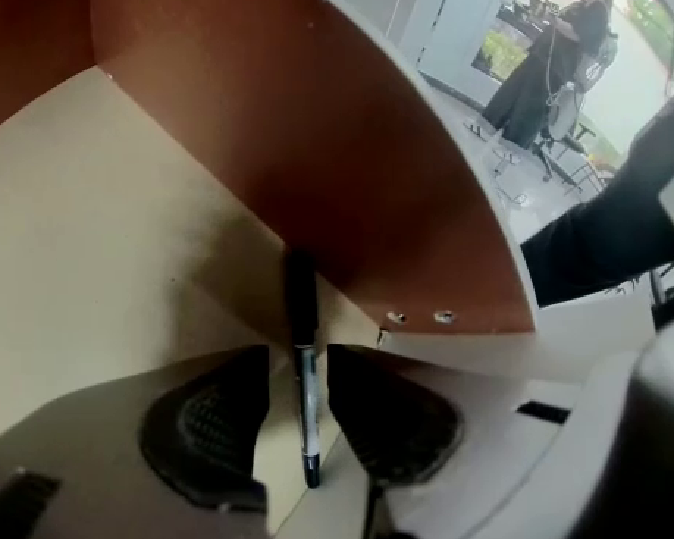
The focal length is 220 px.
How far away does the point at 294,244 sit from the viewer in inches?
4.56

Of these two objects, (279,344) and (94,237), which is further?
(279,344)

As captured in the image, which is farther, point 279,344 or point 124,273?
point 279,344

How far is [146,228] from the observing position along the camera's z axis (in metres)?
0.075

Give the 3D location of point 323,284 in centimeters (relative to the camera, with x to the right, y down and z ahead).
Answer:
(-0.8, 0.9, 13.5)

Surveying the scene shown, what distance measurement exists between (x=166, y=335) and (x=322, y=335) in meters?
0.086

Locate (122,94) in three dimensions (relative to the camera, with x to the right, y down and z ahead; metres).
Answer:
(-0.108, -0.088, 0.057)

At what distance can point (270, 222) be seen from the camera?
0.349 feet

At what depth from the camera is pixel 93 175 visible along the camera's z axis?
0.056m

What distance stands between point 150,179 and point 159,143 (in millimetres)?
20

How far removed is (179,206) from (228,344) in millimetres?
73

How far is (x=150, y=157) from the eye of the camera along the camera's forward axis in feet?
0.238

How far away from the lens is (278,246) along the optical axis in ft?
0.379

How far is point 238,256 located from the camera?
0.102m

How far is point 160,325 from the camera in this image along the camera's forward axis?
0.264ft

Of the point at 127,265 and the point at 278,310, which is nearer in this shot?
the point at 127,265

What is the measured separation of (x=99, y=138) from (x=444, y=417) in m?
0.169

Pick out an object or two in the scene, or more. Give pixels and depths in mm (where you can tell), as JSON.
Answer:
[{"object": "brown drawer wall", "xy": [307, 137]}, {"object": "black pen", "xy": [301, 356], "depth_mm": 124}, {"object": "pale drawer floor", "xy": [43, 256]}]
